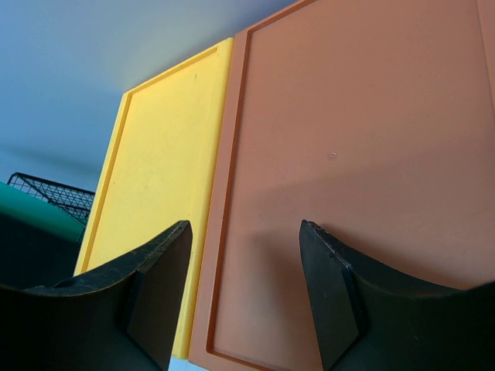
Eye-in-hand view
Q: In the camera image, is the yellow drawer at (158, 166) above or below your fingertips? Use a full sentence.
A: In the camera image, the yellow drawer at (158, 166) is above the fingertips.
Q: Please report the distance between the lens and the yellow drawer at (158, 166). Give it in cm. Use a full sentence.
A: Relative to the camera, the yellow drawer sits at a depth of 26.6 centimeters.
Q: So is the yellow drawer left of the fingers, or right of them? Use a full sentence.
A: In this image, the yellow drawer sits on the gripper's left.
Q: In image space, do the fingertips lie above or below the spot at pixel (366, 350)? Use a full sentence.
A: The fingertips appear above the spot at pixel (366, 350) in the photo.
